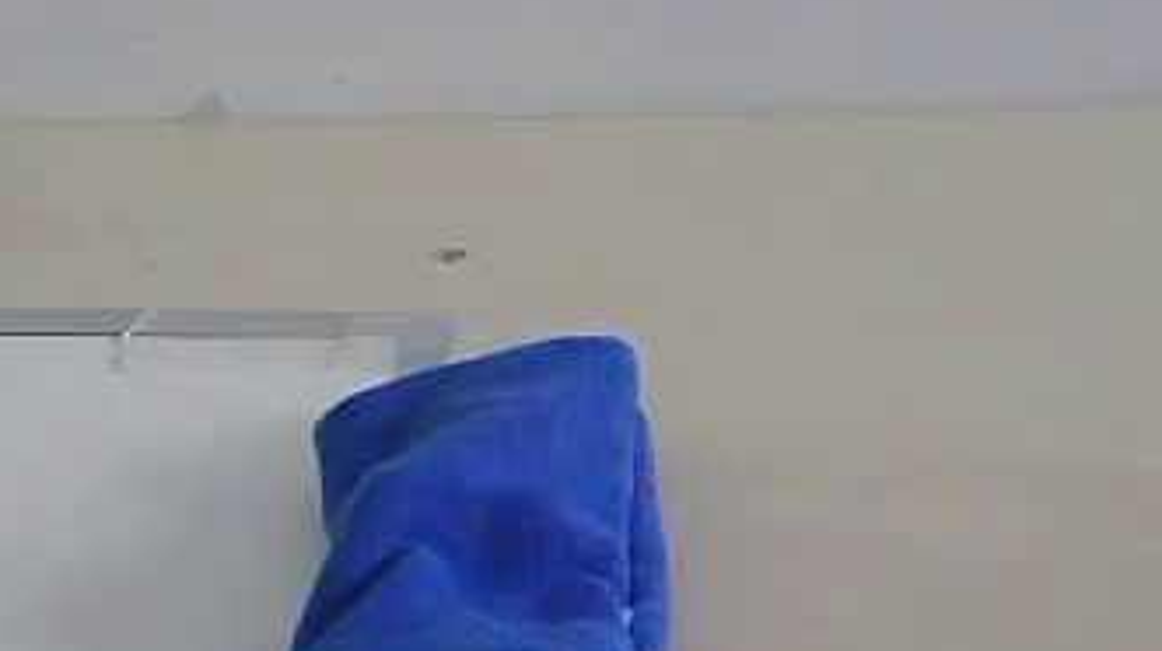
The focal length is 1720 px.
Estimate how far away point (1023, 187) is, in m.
0.59
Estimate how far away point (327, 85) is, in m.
0.67
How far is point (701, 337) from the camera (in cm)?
52.2
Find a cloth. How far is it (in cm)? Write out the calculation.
Position in the image: (484, 603)
Opposite edges: (306, 600), (670, 600)
Apparent size = 670 - 306 = 364 px
Real size ~ 8.5 cm
Distance = focal length * real size / apparent size = 1720 * 8.5 / 364 = 40.2 cm
